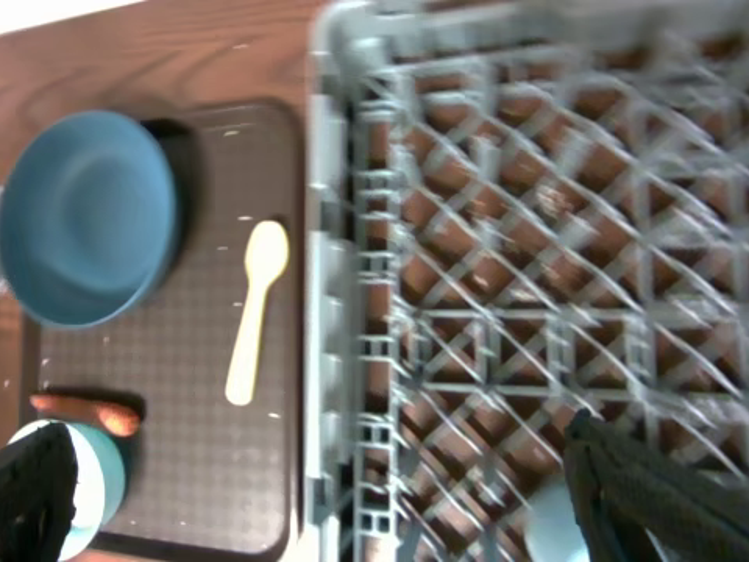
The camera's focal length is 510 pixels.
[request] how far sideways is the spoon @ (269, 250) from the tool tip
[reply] Left: 3.8 centimetres
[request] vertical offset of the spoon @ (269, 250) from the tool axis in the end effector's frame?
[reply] Down: 9.0 centimetres
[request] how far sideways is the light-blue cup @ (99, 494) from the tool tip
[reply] Left: 18.2 centimetres
